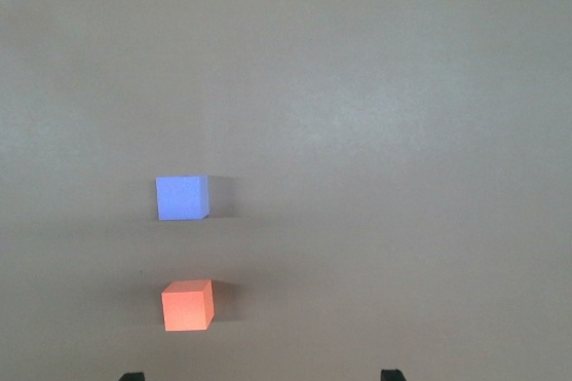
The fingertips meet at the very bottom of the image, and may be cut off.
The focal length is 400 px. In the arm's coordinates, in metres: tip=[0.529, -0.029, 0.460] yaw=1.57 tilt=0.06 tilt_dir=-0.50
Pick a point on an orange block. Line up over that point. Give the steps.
Orange block: pixel (188, 305)
Spot straight below the gripper: (289, 220)
Offset right in the picture ≈ -0.148 m
Offset up in the picture ≈ -0.116 m
Picture right, in the arm's axes = (cos(yaw), sin(yaw)) = (cos(1.57), sin(1.57)) = (0.001, 1.000)
Picture up, in the arm's axes = (-sin(yaw), cos(yaw)) = (-1.000, 0.001)
Move = offset right · picture right + offset up · picture up = -0.148 · (0.001, 1.000) + (-0.116) · (-1.000, 0.001) = (0.116, -0.148) m
Target = tip + move = (0.529, -0.029) + (0.116, -0.148) = (0.645, -0.177) m
Distance to move = √(0.116² + (-0.148)²) = 0.188 m
Lined up before moving (within 0.02 m)? 0.188 ≥ 0.02, so no
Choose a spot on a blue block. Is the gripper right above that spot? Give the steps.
Blue block: pixel (183, 199)
Spot straight below the gripper: (289, 220)
Offset right in the picture ≈ -0.146 m
Offset up in the picture ≈ 0.040 m
Picture right, in the arm's axes = (cos(yaw), sin(yaw)) = (cos(1.57), sin(1.57)) = (0.001, 1.000)
Picture up, in the arm's axes = (-sin(yaw), cos(yaw)) = (-1.000, 0.001)
Move = offset right · picture right + offset up · picture up = -0.146 · (0.001, 1.000) + 0.040 · (-1.000, 0.001) = (-0.040, -0.146) m
Target = tip + move = (0.529, -0.029) + (-0.040, -0.146) = (0.489, -0.175) m
Distance to move = √((-0.040)² + (-0.146)²) = 0.151 m
Lined up (within 0.02 m)? 0.151 ≥ 0.02, so no
